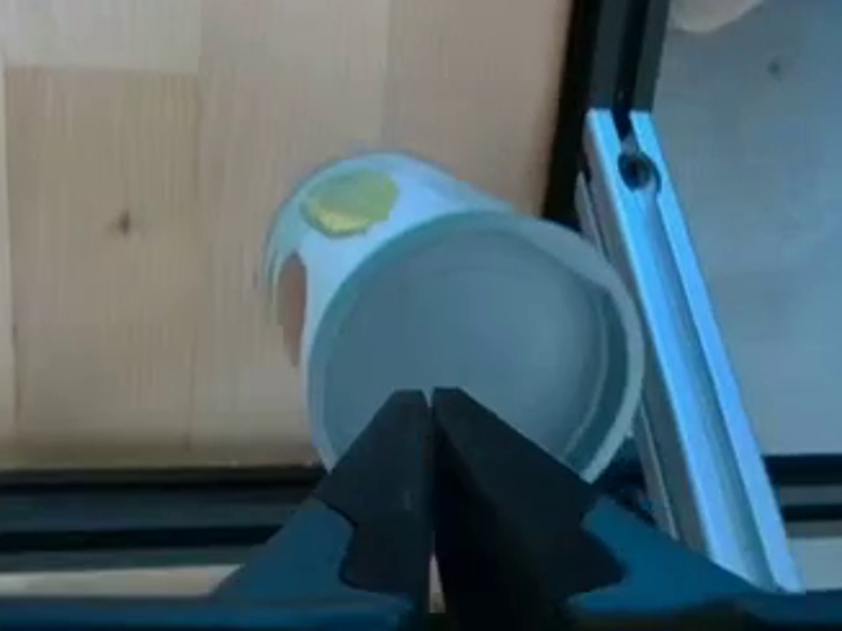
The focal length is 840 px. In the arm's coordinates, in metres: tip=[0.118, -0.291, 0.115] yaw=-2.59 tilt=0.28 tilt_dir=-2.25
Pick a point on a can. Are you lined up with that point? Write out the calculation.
Can: pixel (439, 289)
Going straight down, the gripper lands at: (331, 326)
Offset right in the image: about 0.022 m
Offset up in the image: about 0.005 m
Image right, in the arm's axes = (cos(yaw), sin(yaw)) = (cos(-2.59), sin(-2.59)) = (-0.852, -0.524)
Image up, in the arm's axes = (-sin(yaw), cos(yaw)) = (0.524, -0.852)
Move = offset right * image right + offset up * image up = 0.022 * (-0.852, -0.524) + 0.005 * (0.524, -0.852) = (-0.016, -0.016) m
Goal = tip + move = (0.118, -0.291) + (-0.016, -0.016) = (0.102, -0.307) m
Length of the move = sqrt((-0.016)^2 + (-0.016)^2) = 0.023 m
Lined up (within 0.02 m)? 0.023 >= 0.02, so no
